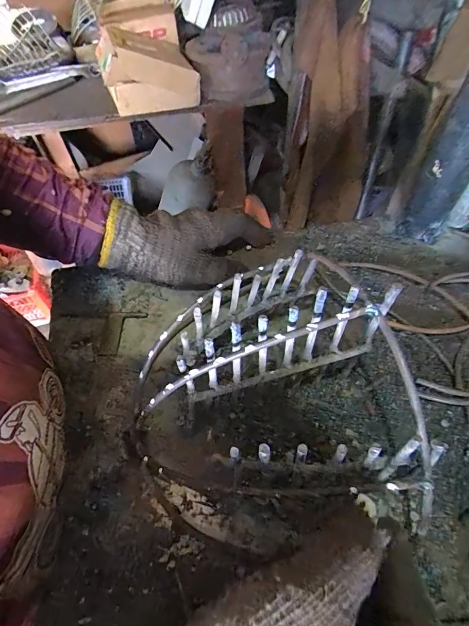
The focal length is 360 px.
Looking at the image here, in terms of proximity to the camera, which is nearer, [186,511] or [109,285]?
[186,511]

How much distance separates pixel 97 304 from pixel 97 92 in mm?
1084

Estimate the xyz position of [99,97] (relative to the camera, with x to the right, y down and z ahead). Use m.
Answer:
(-0.434, -0.695, 1.151)

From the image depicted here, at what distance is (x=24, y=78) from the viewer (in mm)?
1077

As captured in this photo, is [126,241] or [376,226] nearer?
[126,241]

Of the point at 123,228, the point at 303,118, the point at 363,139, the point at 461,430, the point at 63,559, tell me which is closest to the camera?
the point at 63,559

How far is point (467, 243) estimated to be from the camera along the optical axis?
1.388ft

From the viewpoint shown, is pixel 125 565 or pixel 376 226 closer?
pixel 125 565

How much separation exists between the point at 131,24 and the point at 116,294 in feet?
3.262

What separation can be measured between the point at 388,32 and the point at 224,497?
1.269m

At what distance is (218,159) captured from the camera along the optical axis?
3.552ft

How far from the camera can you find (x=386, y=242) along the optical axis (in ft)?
1.419

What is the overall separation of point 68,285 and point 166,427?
0.629 ft

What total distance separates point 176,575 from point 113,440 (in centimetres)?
10.6

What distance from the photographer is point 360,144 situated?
3.401 feet

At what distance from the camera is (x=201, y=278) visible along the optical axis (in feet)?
1.174

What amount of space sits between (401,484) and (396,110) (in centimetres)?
99.5

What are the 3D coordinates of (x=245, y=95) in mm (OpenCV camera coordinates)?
(29, -566, 928)

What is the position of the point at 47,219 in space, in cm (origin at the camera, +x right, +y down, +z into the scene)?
(-16.9, -8.4, 32.2)

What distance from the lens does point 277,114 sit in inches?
46.82

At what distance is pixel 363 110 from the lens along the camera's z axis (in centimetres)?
94.6

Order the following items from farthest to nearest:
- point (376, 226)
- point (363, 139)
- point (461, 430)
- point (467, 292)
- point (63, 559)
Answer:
point (363, 139) → point (376, 226) → point (467, 292) → point (461, 430) → point (63, 559)

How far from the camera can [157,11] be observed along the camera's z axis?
1.008 metres
